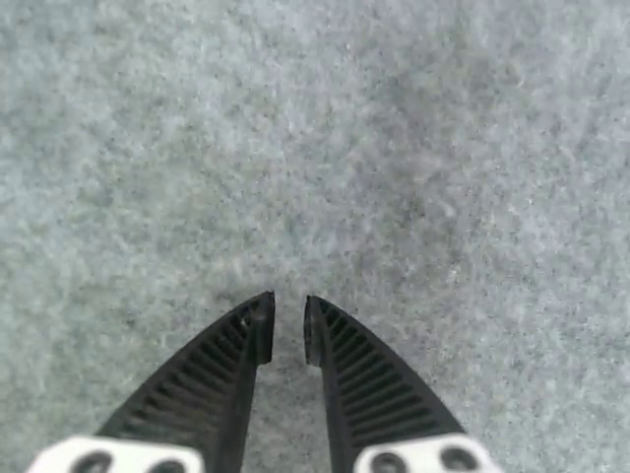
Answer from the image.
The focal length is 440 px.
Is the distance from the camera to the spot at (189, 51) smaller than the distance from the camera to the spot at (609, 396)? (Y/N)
Y
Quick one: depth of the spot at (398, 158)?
144mm
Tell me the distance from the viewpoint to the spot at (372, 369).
101mm
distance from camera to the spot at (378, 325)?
142mm
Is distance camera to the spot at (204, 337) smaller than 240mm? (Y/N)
Y
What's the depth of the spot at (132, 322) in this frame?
124mm
